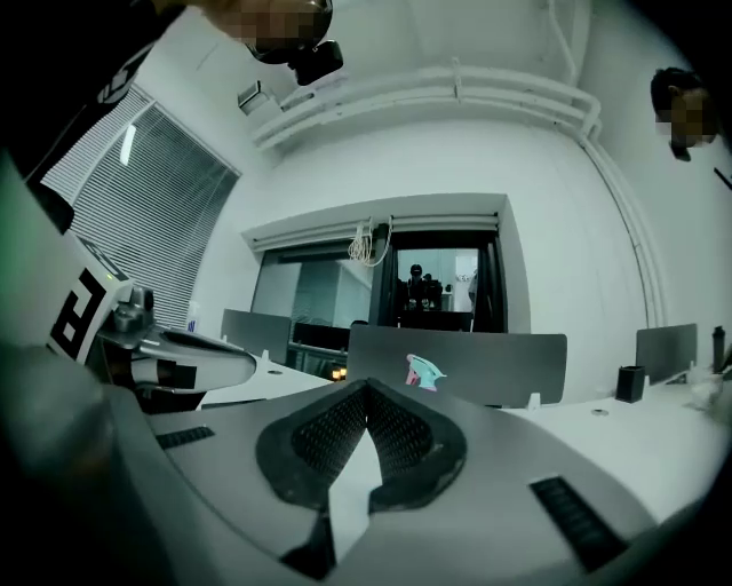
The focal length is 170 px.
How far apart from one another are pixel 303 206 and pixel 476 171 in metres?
1.227

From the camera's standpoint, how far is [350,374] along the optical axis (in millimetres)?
638

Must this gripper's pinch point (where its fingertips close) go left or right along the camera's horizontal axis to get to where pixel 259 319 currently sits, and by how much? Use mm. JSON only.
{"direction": "left", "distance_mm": 631}

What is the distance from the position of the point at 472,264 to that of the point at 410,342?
38.25 inches

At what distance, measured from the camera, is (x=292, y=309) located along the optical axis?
5.529 feet

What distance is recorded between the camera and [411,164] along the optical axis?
0.997 metres

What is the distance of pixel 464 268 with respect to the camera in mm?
1201

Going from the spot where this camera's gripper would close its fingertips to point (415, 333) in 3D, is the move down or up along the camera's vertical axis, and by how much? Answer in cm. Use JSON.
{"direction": "down", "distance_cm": 8.2}

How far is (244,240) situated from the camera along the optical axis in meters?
1.501

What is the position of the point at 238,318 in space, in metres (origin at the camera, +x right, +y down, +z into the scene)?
(-0.877, 0.162, 1.015)

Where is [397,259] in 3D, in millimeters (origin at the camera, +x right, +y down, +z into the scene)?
(237, -281, 1333)

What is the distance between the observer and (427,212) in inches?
40.03

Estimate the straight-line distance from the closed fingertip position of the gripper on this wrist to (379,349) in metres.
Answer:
0.536

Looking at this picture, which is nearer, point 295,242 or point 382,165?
point 382,165

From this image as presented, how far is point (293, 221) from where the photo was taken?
4.141ft

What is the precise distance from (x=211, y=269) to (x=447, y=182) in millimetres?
1935

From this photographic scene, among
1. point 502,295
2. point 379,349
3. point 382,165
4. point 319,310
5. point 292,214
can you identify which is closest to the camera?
point 379,349

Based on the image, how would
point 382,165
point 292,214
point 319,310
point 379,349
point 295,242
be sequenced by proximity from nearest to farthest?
point 379,349
point 382,165
point 292,214
point 295,242
point 319,310

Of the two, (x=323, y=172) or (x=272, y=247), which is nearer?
(x=323, y=172)

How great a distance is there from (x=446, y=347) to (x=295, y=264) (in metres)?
1.669

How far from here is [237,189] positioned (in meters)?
1.337

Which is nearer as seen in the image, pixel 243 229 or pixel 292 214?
pixel 292 214

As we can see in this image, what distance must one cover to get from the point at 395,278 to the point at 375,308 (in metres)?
0.330

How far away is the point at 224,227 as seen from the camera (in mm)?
1289

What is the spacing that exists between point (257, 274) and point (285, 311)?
1.754 ft

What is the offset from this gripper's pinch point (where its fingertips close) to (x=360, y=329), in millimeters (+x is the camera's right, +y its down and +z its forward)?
(-18, 80, 557)

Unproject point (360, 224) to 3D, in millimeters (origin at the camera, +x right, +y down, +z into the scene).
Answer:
(-45, -487, 1154)
